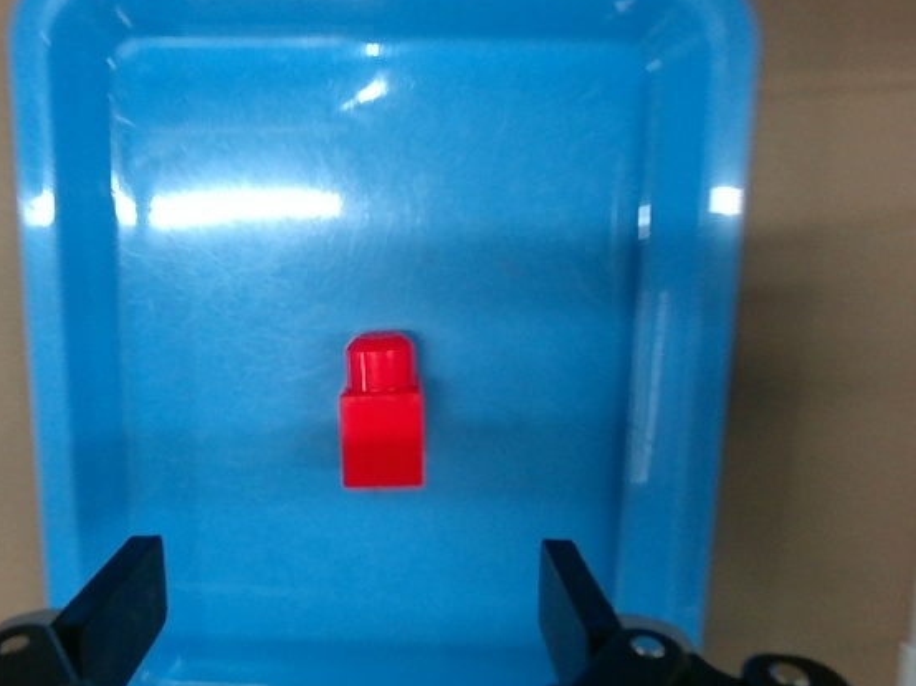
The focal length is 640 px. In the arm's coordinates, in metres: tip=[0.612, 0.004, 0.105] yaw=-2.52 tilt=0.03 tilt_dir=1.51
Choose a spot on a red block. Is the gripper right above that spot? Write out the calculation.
Red block: pixel (381, 402)
Where the gripper would land: (369, 475)
Gap right in the picture ≈ 0.005 m
Gap up in the picture ≈ 0.028 m
Picture right, in the arm's axes = (cos(yaw), sin(yaw)) = (cos(-2.52), sin(-2.52)) = (-0.813, -0.582)
Picture up, in the arm's axes = (-sin(yaw), cos(yaw)) = (0.582, -0.813)
Move = gap right × picture right + gap up × picture up = 0.005 × (-0.813, -0.582) + 0.028 × (0.582, -0.813) = (0.012, -0.026) m
New position = tip + move = (0.612, 0.004) + (0.012, -0.026) = (0.624, -0.022) m
Length of the move = √(0.012² + (-0.026)²) = 0.029 m
Lined up (within 0.02 m)? 0.029 ≥ 0.02, so no
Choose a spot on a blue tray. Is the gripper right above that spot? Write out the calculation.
Blue tray: pixel (293, 147)
Where the gripper would land: (369, 475)
Gap right in the picture ≈ -0.029 m
Gap up in the picture ≈ 0.126 m
Picture right, in the arm's axes = (cos(yaw), sin(yaw)) = (cos(-2.52), sin(-2.52)) = (-0.813, -0.582)
Picture up, in the arm's axes = (-sin(yaw), cos(yaw)) = (0.582, -0.813)
Move = gap right × picture right + gap up × picture up = -0.029 × (-0.813, -0.582) + 0.126 × (0.582, -0.813) = (0.097, -0.086) m
New position = tip + move = (0.612, 0.004) + (0.097, -0.086) = (0.709, -0.082) m
Length of the move = √(0.097² + (-0.086)²) = 0.130 m
Lined up (within 0.02 m)? 0.130 ≥ 0.02, so no
